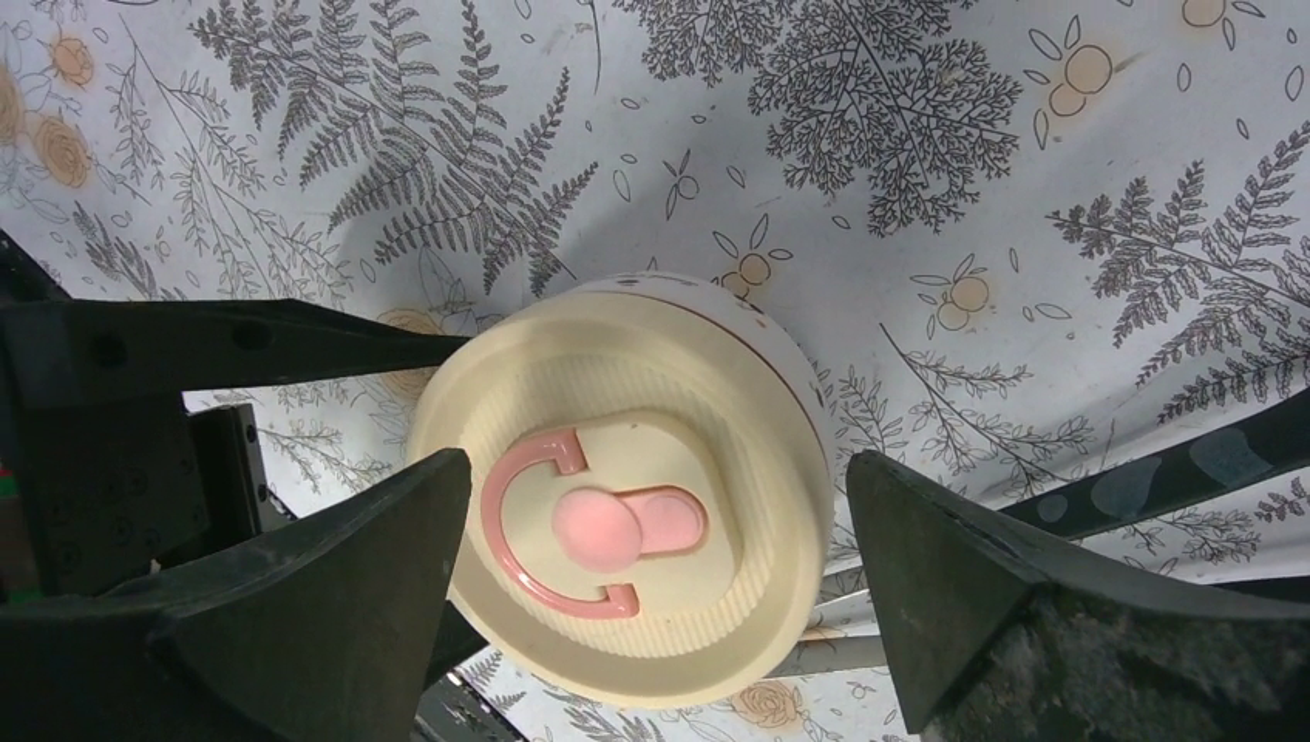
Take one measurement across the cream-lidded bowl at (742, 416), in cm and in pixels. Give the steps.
Physical size: about 11.5 cm
Opposite edges: (574, 290), (696, 703)
Apparent size = sqrt((696 - 574)^2 + (703 - 290)^2) = 431 px
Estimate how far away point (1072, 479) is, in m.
0.194
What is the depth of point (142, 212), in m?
0.268
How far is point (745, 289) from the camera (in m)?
0.204
